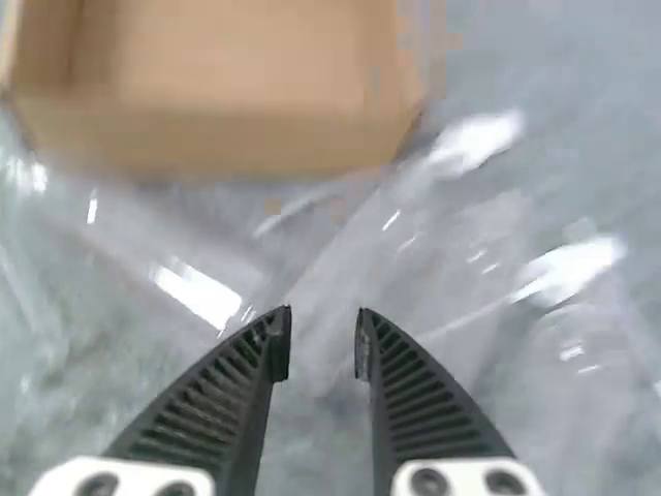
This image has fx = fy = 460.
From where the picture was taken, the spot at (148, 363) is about 0.178 m away.
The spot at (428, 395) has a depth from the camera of 0.096 m.
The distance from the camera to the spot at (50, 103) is 0.165 m.
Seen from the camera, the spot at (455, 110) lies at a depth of 0.250 m.
